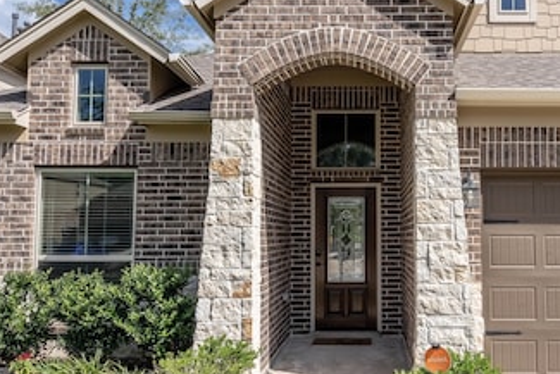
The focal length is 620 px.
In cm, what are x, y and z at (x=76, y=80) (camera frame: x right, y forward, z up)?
(-276, 893, 148)

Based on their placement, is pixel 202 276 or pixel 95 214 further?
pixel 95 214

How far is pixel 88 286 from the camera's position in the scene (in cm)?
749

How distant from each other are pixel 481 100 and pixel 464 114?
0.86ft

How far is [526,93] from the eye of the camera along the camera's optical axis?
21.5 feet

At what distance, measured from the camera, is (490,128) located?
270 inches

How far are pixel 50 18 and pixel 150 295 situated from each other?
4153 mm

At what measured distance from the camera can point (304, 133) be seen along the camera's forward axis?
367 inches

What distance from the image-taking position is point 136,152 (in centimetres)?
861

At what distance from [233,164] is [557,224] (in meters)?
3.78

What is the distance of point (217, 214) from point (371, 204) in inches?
128

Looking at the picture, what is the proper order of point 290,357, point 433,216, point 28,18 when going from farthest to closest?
point 28,18 > point 290,357 > point 433,216

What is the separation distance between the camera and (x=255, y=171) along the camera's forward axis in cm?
690

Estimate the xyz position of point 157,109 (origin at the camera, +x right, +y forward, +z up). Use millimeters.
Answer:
(-1586, 8440, 1035)

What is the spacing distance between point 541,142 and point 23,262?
680 centimetres

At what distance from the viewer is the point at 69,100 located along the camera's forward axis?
887cm

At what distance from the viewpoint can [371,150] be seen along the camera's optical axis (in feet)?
30.4

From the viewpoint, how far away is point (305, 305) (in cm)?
932

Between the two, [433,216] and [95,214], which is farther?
[95,214]

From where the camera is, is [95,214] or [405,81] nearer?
[405,81]

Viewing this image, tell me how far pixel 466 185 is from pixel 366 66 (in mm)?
1780

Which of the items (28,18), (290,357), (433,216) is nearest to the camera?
(433,216)

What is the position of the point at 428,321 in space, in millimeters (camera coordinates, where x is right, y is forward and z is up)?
(1570, 6438, -1417)
